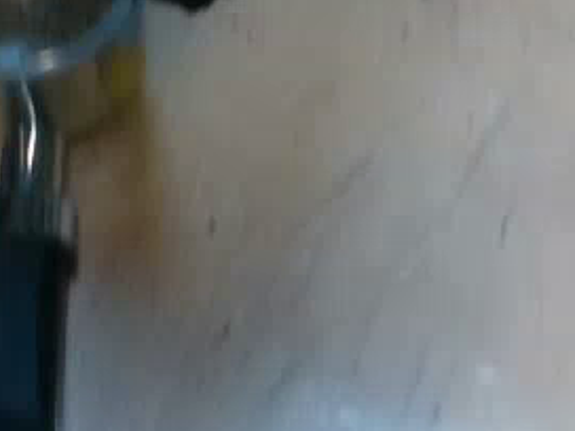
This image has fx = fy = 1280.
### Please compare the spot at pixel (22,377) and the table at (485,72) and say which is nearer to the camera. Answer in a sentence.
The spot at pixel (22,377) is the nearer one.

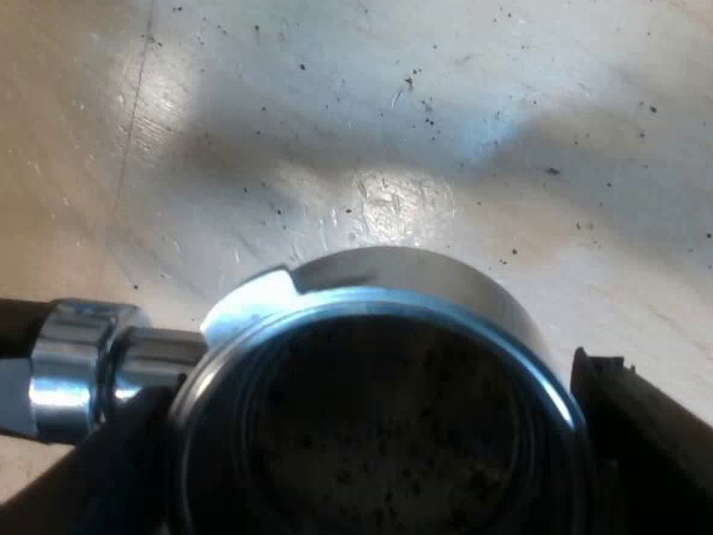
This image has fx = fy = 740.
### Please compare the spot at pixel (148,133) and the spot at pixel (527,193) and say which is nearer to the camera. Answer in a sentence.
The spot at pixel (527,193) is the nearer one.

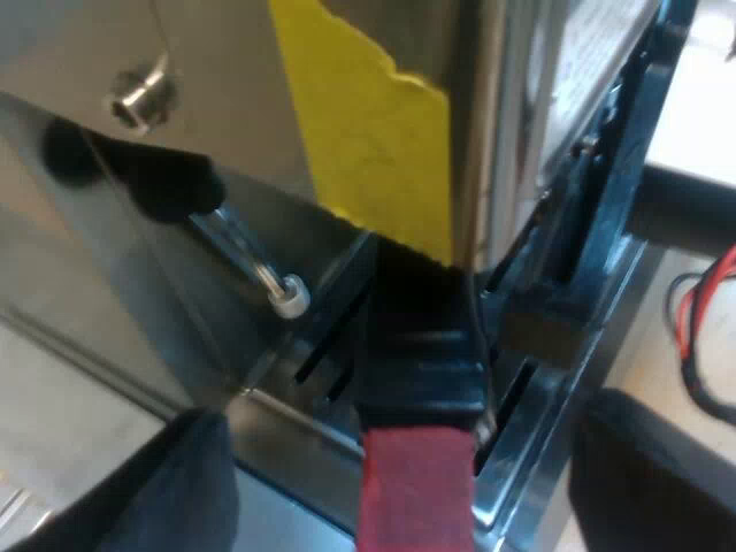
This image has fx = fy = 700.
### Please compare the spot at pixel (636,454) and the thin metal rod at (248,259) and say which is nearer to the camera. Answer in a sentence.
The spot at pixel (636,454) is the nearer one.

